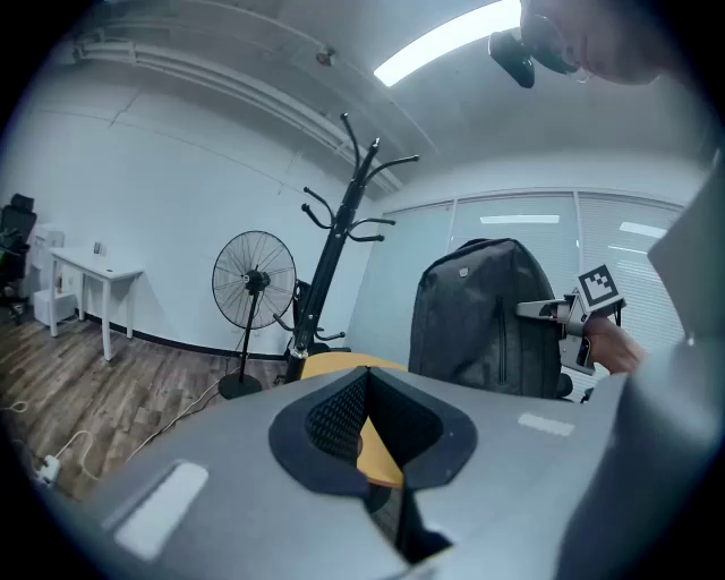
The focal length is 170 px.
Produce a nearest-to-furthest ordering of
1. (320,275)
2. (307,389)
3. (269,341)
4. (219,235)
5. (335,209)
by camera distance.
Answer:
(307,389)
(320,275)
(219,235)
(269,341)
(335,209)

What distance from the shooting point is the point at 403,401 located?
7.5cm

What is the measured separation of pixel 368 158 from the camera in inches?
19.59

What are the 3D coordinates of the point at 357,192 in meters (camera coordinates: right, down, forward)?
(-0.020, -0.296, 0.484)

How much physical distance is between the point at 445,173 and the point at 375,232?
1172mm

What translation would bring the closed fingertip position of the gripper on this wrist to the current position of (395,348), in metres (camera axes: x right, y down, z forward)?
(0.324, 0.571, 1.590)

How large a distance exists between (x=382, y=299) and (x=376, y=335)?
0.429m

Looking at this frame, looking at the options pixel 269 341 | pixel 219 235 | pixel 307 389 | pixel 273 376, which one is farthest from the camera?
pixel 269 341

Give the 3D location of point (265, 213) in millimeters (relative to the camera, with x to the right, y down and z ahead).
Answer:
(-1082, -826, 1647)

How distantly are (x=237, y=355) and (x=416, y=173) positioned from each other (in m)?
3.179

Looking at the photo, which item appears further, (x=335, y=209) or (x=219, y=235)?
(x=335, y=209)

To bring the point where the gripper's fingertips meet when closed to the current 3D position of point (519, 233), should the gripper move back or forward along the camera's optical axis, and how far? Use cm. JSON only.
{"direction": "forward", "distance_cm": 93.5}

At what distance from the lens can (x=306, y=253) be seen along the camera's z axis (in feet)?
6.592

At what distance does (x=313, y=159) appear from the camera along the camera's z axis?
184.7cm

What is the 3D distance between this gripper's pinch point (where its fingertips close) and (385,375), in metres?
0.015

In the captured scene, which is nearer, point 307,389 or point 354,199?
point 307,389

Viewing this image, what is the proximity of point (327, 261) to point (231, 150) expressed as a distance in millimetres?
2079

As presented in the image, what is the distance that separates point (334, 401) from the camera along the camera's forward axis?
7.3 cm

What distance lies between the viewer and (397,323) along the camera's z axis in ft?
5.780

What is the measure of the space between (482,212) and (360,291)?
1.674m

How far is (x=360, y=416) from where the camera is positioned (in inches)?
3.61

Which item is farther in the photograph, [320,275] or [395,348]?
[395,348]

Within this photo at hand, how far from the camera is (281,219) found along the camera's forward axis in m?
1.765

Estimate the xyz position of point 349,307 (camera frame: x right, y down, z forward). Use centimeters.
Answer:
(-19.6, 26.3, 230.3)

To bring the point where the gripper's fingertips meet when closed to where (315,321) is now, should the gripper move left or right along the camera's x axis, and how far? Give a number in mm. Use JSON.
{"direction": "left", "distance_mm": 146}

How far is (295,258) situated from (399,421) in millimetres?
2080

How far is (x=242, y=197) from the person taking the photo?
4.799 feet
